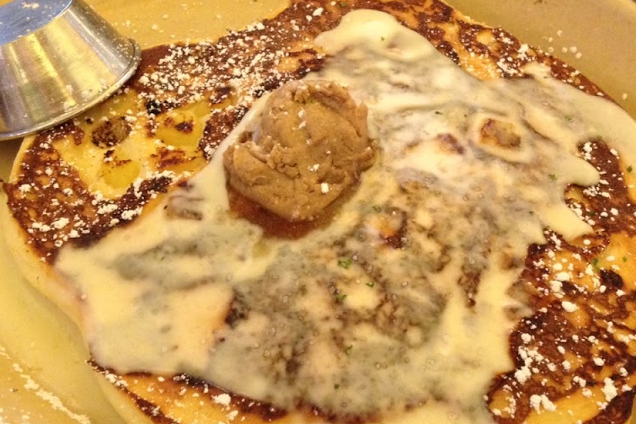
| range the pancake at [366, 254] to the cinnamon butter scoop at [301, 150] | 4 centimetres |
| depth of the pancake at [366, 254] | 28 centimetres |
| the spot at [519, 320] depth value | 27 centimetres |
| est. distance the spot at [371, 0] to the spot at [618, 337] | 16 centimetres |
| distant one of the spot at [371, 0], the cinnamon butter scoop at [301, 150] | the spot at [371, 0] |
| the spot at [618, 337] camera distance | 28 centimetres |
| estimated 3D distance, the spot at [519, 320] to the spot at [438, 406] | 4 centimetres |
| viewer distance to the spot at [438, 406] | 25 centimetres |
